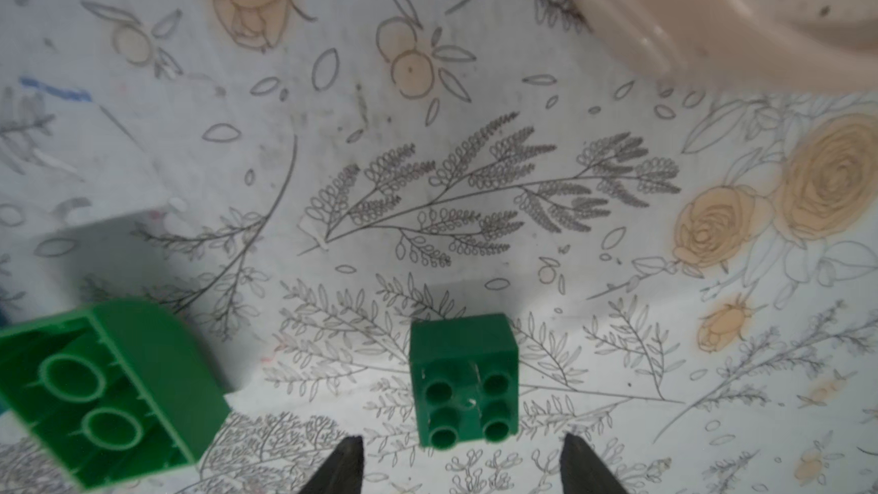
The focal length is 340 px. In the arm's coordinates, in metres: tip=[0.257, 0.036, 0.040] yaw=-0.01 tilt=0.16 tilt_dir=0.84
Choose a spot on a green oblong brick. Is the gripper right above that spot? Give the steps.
Green oblong brick: pixel (101, 393)
Spot straight below the gripper: (460, 431)
Offset right in the picture: about -0.091 m
Offset up in the picture: about 0.021 m
Picture right, in the arm's axes = (cos(yaw), sin(yaw)) = (cos(-0.01), sin(-0.01)) = (1.000, -0.010)
Picture up, in the arm's axes = (-sin(yaw), cos(yaw)) = (0.010, 1.000)
Move = offset right * picture right + offset up * picture up = -0.091 * (1.000, -0.010) + 0.021 * (0.010, 1.000) = (-0.091, 0.022) m
New position = tip + move = (0.257, 0.036) + (-0.091, 0.022) = (0.166, 0.058) m
Length of the move = sqrt((-0.091)^2 + 0.022^2) = 0.094 m
Lined up (within 0.02 m)? 0.094 >= 0.02, so no
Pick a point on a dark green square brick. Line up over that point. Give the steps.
Dark green square brick: pixel (464, 381)
Spot straight below the gripper: (460, 431)
Offset right in the picture: about 0.001 m
Offset up in the picture: about 0.018 m
Picture right, in the arm's axes = (cos(yaw), sin(yaw)) = (cos(-0.01), sin(-0.01)) = (1.000, -0.010)
Picture up, in the arm's axes = (-sin(yaw), cos(yaw)) = (0.010, 1.000)
Move = offset right * picture right + offset up * picture up = 0.001 * (1.000, -0.010) + 0.018 * (0.010, 1.000) = (0.001, 0.018) m
New position = tip + move = (0.257, 0.036) + (0.001, 0.018) = (0.258, 0.054) m
Length of the move = sqrt(0.001^2 + 0.018^2) = 0.018 m
Already lined up (within 0.02 m)? 0.018 < 0.02, so yes
